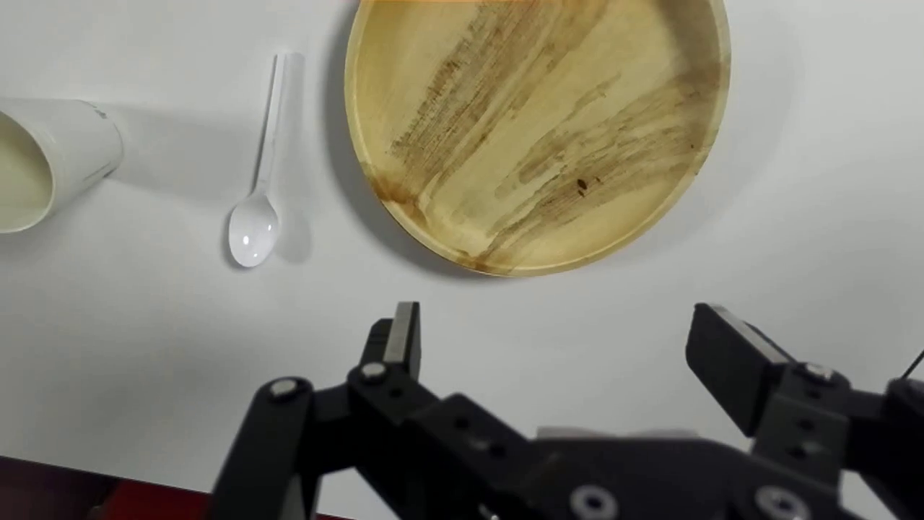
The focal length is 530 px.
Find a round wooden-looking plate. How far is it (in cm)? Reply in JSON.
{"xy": [549, 130], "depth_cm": 37.9}
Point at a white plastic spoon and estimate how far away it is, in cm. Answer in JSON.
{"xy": [253, 230], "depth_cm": 42.5}
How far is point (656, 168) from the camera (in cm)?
37.9
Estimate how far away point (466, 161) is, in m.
0.388
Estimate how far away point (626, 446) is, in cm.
9.8
